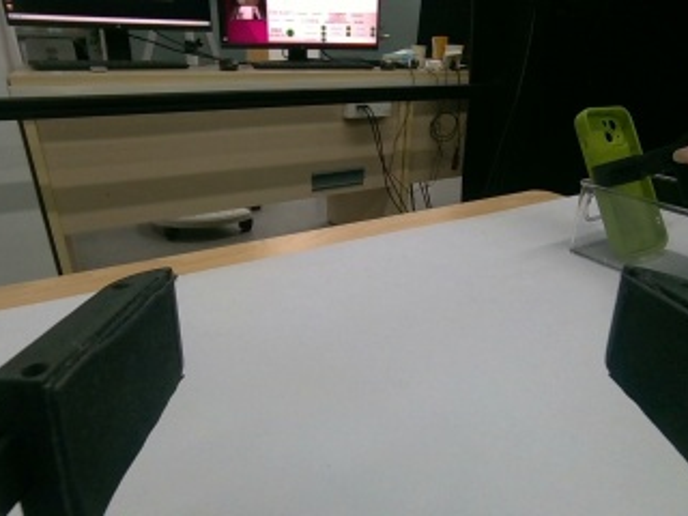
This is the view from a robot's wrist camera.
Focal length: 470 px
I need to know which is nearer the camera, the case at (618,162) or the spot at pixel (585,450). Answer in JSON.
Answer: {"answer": "spot at pixel (585,450)"}
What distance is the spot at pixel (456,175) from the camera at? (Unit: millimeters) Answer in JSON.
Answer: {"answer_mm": 1886}
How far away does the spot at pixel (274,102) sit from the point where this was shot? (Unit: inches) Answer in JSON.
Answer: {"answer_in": 43.8}
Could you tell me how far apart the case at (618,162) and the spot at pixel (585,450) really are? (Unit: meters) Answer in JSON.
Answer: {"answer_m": 0.290}
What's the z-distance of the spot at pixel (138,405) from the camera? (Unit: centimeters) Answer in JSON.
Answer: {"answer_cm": 7.9}
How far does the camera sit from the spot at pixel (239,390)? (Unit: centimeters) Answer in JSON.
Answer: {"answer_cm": 27.4}
